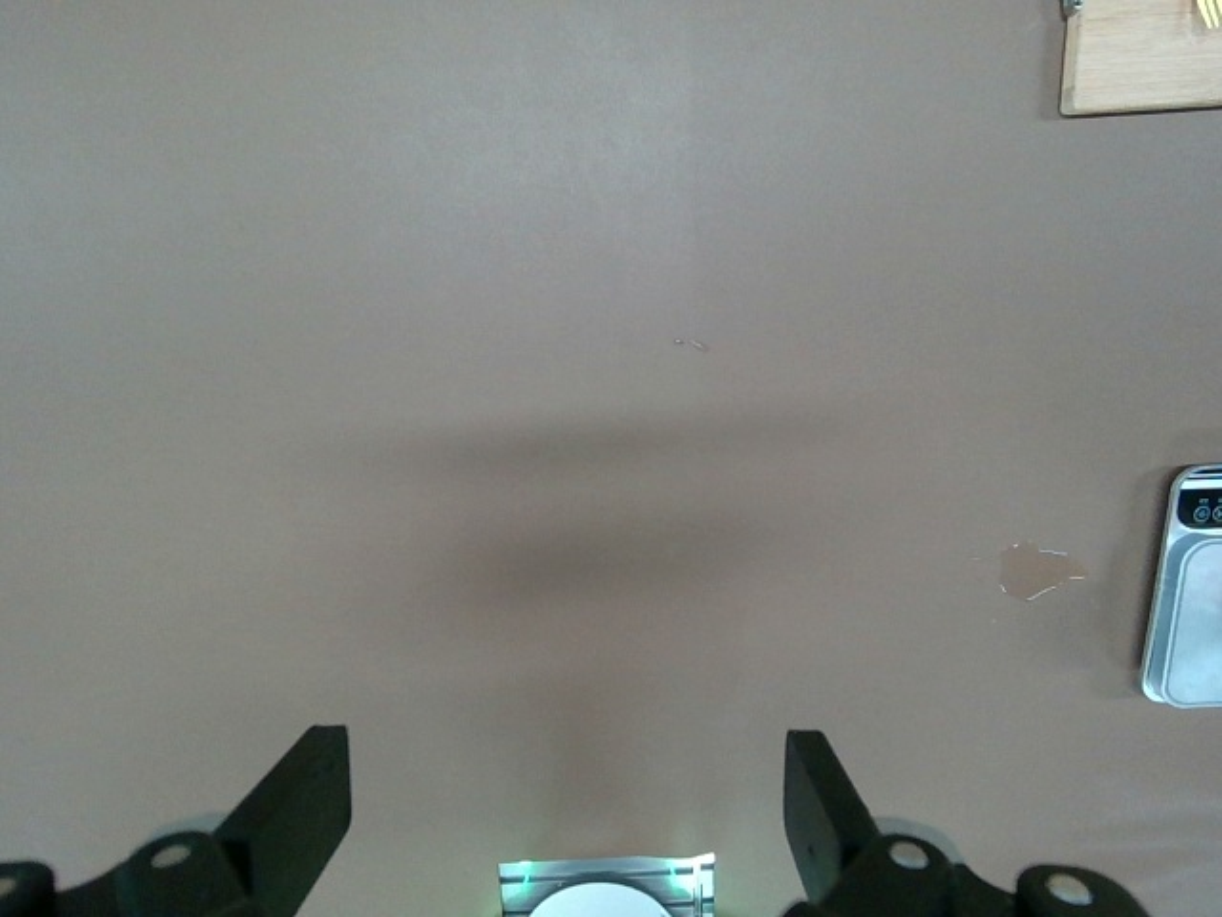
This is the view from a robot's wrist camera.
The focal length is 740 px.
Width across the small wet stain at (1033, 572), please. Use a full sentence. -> The real width of the small wet stain at (1033, 572) is roughly 0.057 meters.
